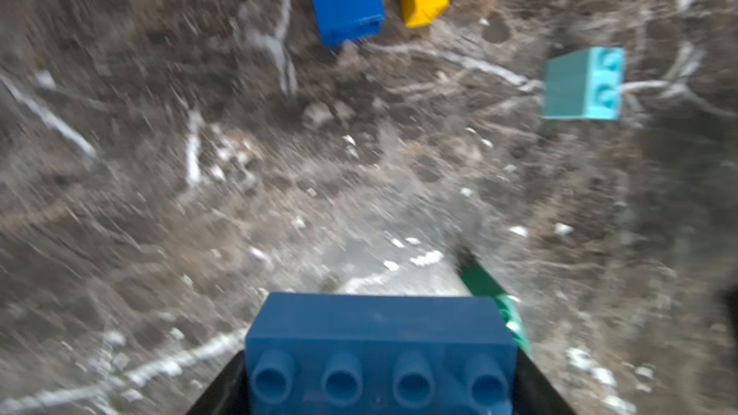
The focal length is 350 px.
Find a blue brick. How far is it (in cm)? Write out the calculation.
Location: (380, 376)
Edge pixels: (248, 376), (511, 386)
Span in the image = sqrt((511 - 248)^2 + (386 - 376)^2) = 263 px
Physical span: about 5.8 cm
Distance from the camera = focal length * physical span / span in the image = 350 * 5.8 / 263 = 7.7 cm
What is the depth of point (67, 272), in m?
0.20
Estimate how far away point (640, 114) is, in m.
0.21
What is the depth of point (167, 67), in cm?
18.8
